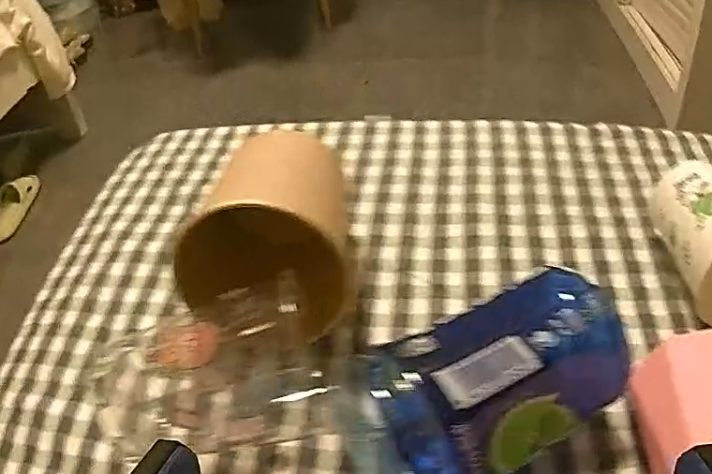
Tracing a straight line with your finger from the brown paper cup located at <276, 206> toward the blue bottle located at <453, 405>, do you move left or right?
right
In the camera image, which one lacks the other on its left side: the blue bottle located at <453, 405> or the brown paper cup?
the brown paper cup
